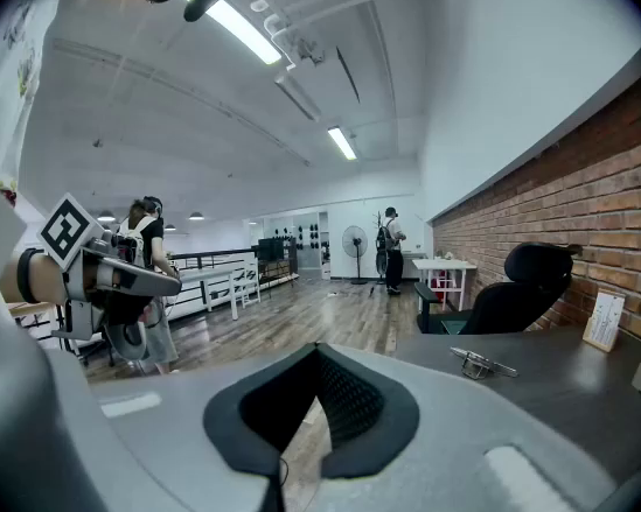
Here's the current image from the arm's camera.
What's the additional depth of the point at (370, 275) compared with the point at (169, 321) (meters)? Return JSON.
Answer: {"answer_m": 2.01}
What's the additional depth of the point at (283, 149) compared with the point at (267, 317) (meters)? Return JSON.
Answer: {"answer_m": 1.00}
What's the additional depth of the point at (398, 201) compared with the point at (288, 338) (meters)? Return JSON.
Answer: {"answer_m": 1.88}
